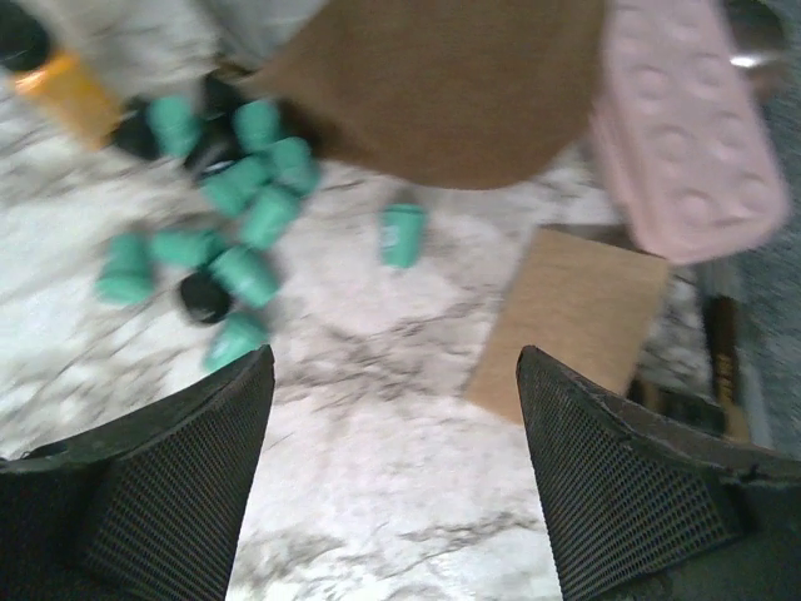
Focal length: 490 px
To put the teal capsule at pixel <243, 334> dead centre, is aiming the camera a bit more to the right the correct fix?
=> no
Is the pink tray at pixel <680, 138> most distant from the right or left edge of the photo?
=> left
